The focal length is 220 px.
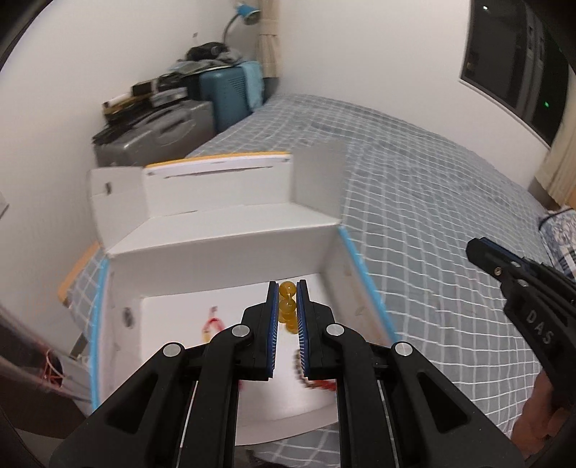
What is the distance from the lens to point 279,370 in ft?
0.89

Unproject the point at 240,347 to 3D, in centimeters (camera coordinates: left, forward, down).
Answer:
(1.6, 6.7, 3.8)

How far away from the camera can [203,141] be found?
2.580ft

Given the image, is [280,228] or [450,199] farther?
[450,199]

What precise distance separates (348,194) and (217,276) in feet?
1.34

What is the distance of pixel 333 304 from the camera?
0.35 metres

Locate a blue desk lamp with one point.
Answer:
[244,14]

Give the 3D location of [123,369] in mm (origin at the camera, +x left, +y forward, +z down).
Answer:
(214, 191, 174)

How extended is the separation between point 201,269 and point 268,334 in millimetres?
255

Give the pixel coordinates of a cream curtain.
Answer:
(270, 36)

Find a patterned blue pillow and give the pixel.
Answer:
[559,230]

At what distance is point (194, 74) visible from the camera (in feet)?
2.21

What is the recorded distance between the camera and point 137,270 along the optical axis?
0.26 m

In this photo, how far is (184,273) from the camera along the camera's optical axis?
0.976ft

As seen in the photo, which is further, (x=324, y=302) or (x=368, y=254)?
(x=368, y=254)

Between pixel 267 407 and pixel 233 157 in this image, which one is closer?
pixel 267 407

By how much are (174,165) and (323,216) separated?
0.34 meters

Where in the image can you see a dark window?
(518,68)

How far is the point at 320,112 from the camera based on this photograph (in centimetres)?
92.5

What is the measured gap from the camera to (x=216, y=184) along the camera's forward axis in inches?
18.19

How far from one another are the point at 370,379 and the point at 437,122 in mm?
1302
